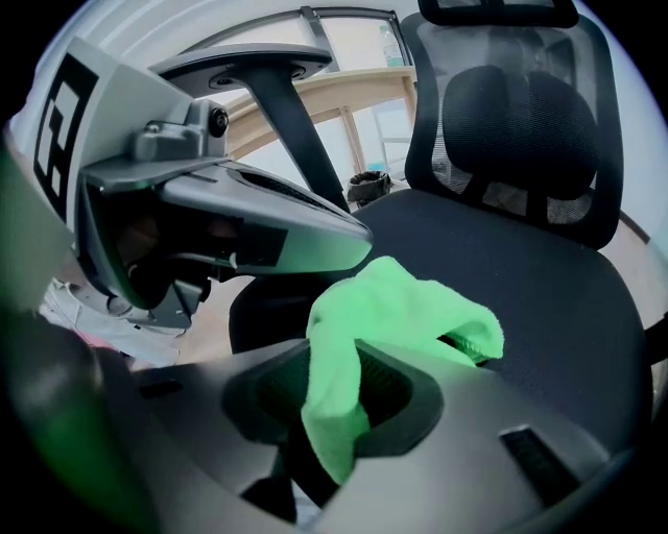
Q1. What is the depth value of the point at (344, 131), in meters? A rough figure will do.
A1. Depth: 1.26 m.

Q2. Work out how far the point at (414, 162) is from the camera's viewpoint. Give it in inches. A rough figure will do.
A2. That's 12 in.

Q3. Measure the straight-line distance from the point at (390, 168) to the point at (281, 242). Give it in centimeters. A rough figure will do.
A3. Looks like 149 cm.

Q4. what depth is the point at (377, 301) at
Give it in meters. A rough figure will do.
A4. Close to 0.11 m.

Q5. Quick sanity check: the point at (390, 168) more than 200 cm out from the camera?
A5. no

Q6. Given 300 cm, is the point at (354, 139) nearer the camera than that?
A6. yes

